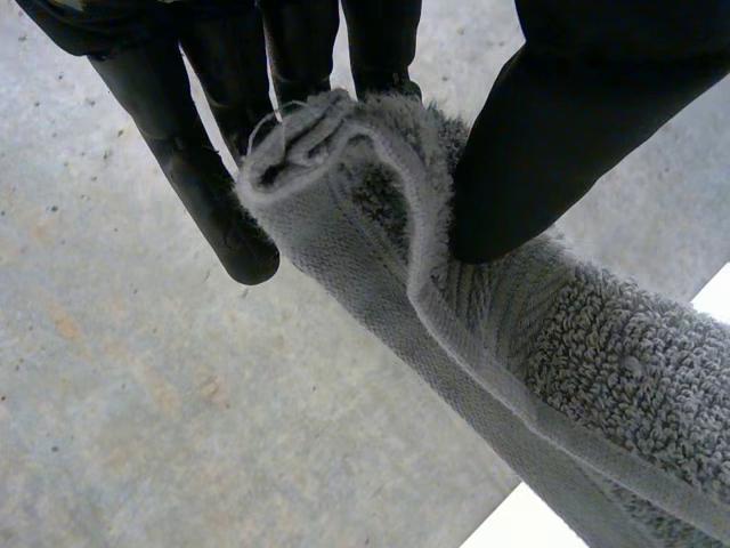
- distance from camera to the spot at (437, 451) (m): 0.672
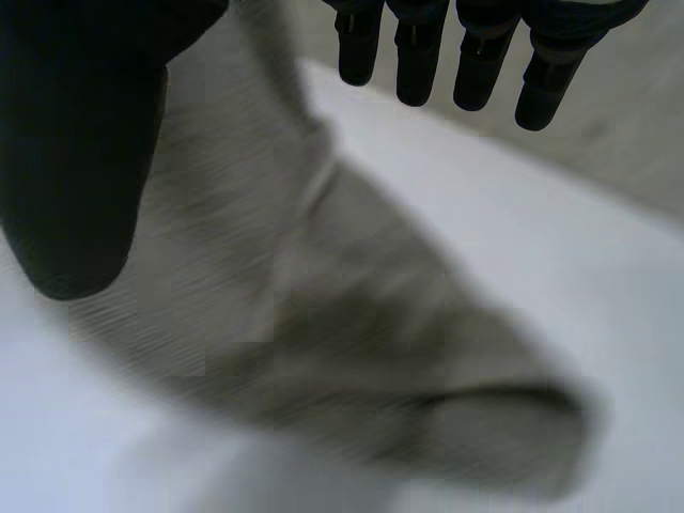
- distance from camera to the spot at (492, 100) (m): 0.645
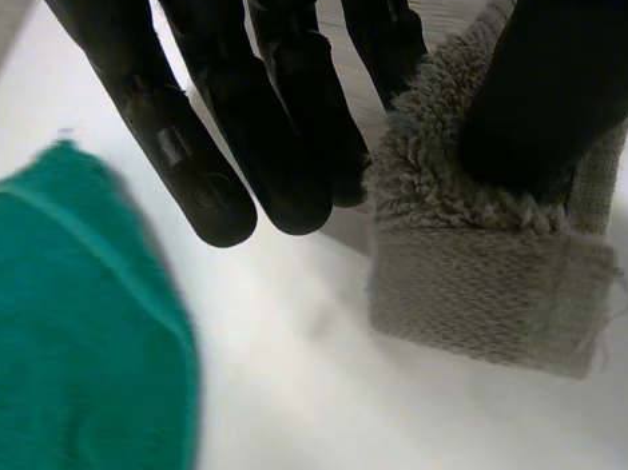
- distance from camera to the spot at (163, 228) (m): 0.328
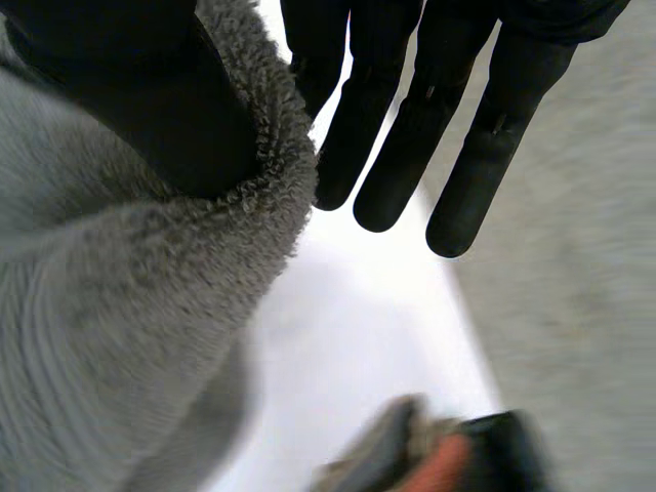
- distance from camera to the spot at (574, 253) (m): 0.510
